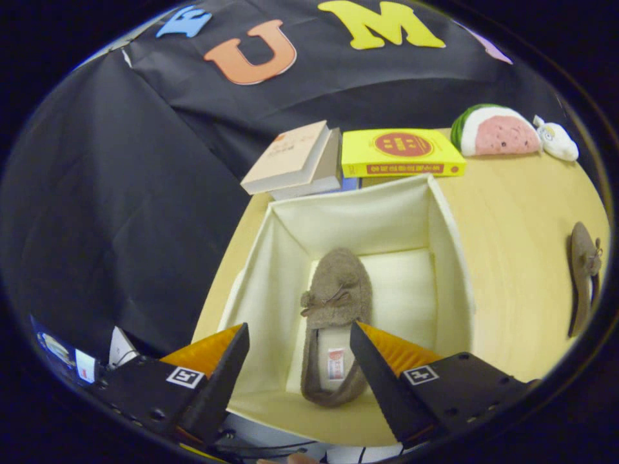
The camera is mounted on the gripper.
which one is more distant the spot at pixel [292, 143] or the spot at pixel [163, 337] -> the spot at pixel [163, 337]
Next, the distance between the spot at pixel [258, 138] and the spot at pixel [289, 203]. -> 666 millimetres
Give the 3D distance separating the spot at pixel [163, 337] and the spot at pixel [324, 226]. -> 932 millimetres
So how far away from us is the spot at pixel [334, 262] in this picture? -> 266 millimetres
